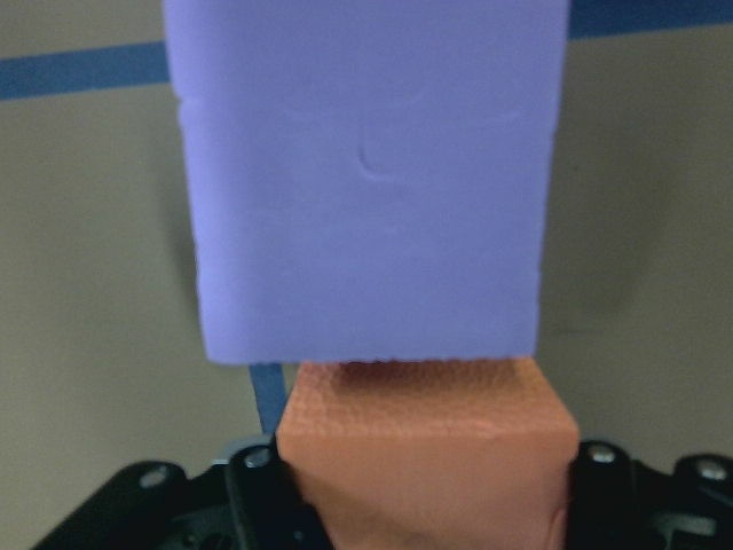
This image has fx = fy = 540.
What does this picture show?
A close view of a purple block above an orange block that sits between black gripper fingers, with a tan surface and strips of blue tape behind them.
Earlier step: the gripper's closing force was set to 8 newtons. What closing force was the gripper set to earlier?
It was set to 8 newtons.
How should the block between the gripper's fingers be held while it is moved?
Firmly and steadily, without squeezing too hard.
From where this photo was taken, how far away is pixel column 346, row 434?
About 10.0 cm.
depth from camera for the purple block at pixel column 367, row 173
About 8.4 cm.
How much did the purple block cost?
I can't tell the block's price from the photo.
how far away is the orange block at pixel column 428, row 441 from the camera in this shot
About 9.9 cm.
